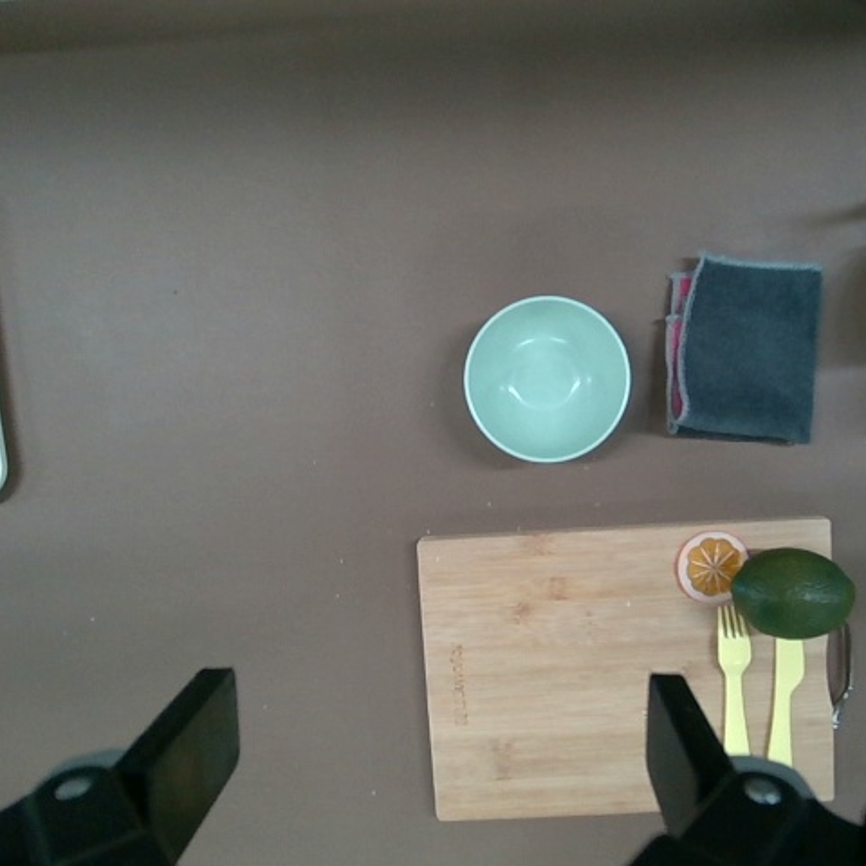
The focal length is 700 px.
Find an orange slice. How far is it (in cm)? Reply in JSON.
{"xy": [713, 558], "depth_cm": 54.6}
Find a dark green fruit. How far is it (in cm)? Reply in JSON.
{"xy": [792, 594], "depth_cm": 49.2}
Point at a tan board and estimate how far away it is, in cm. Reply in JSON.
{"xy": [549, 626], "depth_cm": 55.7}
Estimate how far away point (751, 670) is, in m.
0.554
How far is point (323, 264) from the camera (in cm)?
55.1
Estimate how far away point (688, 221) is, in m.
0.543
